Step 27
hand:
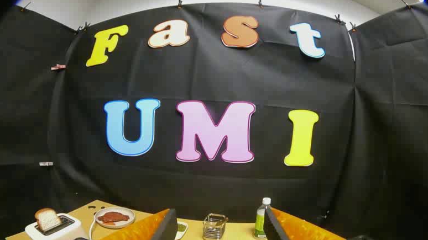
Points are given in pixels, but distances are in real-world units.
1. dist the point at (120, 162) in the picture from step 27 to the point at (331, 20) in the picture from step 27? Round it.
It's about 165 cm.
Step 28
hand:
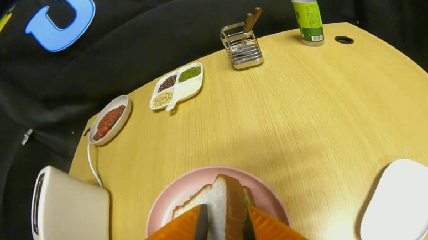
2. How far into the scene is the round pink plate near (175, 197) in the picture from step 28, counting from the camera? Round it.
Maybe 22 cm.
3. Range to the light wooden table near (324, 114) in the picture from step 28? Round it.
Somewhere near 24 cm.
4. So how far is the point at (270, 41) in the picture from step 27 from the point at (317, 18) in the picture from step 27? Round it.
49 cm
